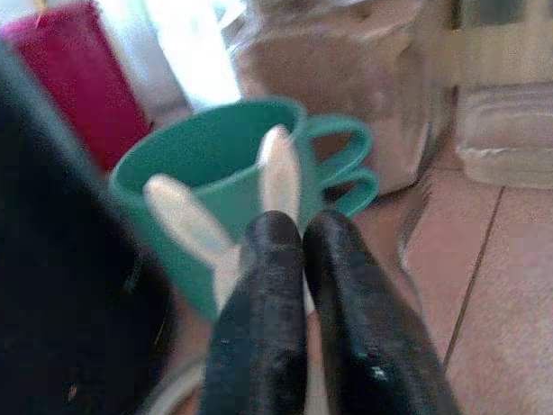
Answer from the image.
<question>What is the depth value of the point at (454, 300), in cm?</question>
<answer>15.9 centimeters.</answer>
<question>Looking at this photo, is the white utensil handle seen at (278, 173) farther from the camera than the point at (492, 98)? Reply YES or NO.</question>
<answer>NO.</answer>
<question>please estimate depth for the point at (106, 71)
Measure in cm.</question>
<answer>36.6 centimeters.</answer>
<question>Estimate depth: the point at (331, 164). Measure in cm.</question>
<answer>16.3 centimeters.</answer>
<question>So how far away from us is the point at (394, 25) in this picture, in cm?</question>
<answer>15.9 centimeters.</answer>
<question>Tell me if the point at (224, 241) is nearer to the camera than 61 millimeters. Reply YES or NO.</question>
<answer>NO.</answer>
